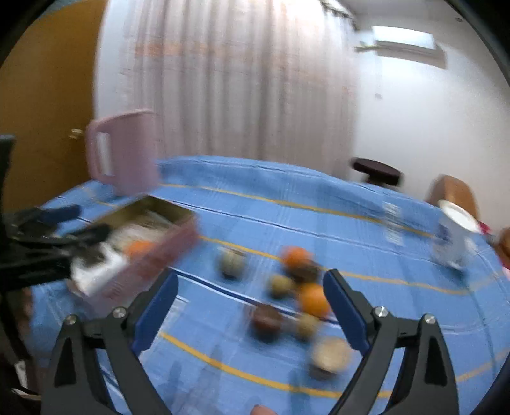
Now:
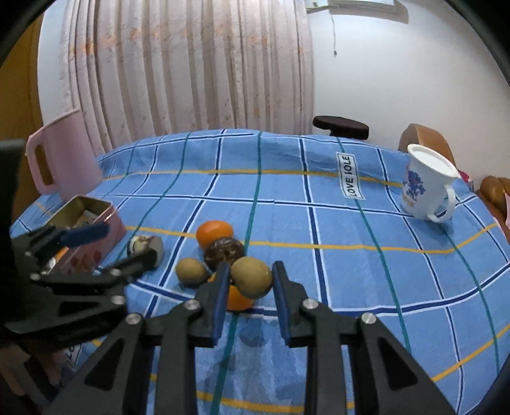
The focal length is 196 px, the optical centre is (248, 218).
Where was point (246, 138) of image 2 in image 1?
[312, 178]
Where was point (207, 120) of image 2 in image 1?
[256, 147]
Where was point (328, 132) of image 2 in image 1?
[367, 176]
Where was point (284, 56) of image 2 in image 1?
[331, 94]
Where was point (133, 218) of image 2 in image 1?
[205, 229]
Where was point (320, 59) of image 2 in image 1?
[364, 100]
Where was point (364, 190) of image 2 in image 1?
[403, 237]
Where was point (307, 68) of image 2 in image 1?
[351, 108]
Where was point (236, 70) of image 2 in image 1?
[287, 103]
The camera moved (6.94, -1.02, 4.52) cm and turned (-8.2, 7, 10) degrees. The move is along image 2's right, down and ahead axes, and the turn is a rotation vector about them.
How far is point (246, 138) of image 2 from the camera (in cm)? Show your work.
Match in image 1: (312, 178)
Lens distortion: too large to triangulate
Depth ~ 34.2 cm
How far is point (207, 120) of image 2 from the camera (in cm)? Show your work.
Match in image 1: (256, 147)
Lens distortion: too large to triangulate
Depth ~ 126.8 cm
